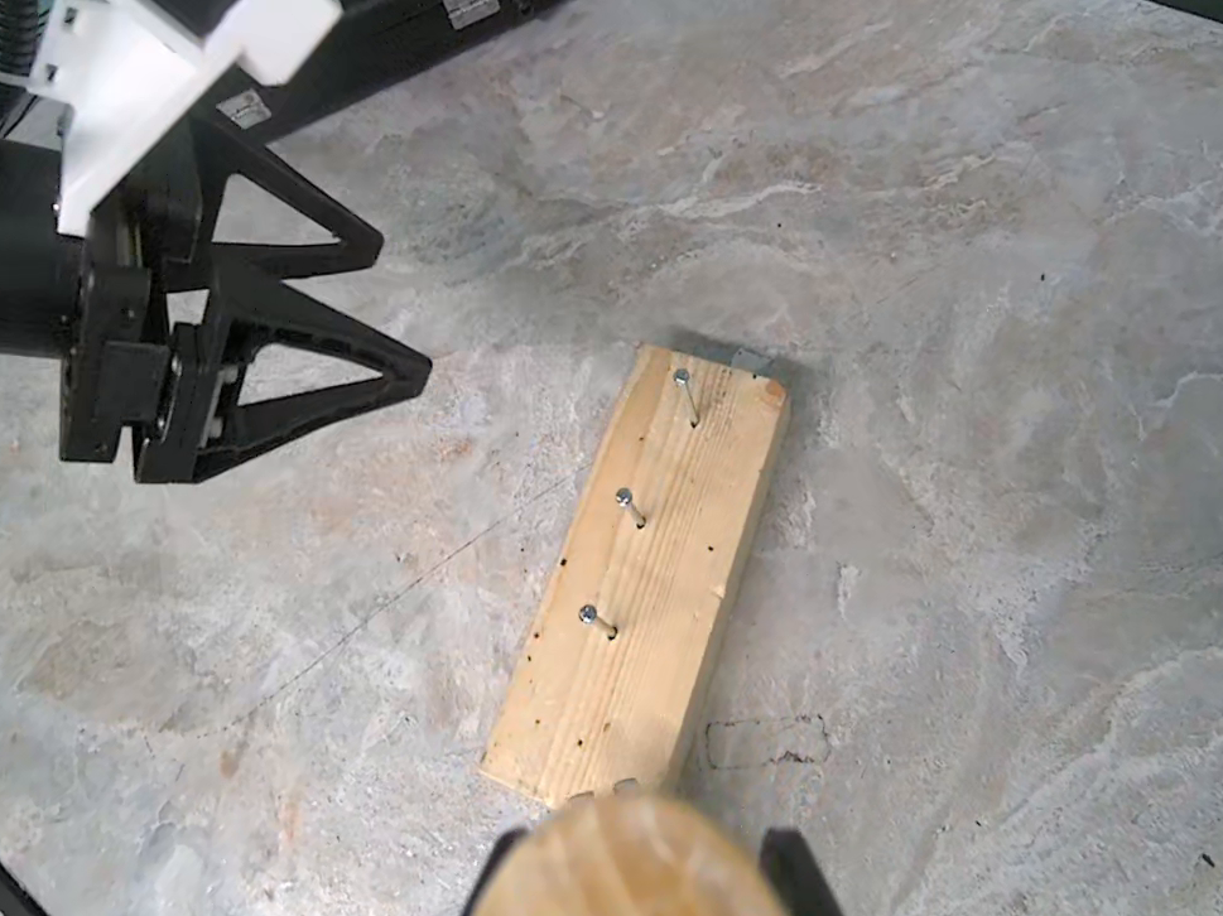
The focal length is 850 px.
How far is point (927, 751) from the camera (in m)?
0.38
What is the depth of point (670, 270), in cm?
49.2
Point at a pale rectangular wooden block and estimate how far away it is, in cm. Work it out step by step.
Pixel: (602, 698)
Endpoints: (561, 557), (725, 615)
Size in the image = sqrt((725 - 561)^2 + (615 - 557)^2) = 174 px
True size ≈ 7.9 cm
Distance = focal length * true size / size in the image = 850 * 7.9 / 174 = 38.6 cm
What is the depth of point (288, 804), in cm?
40.8
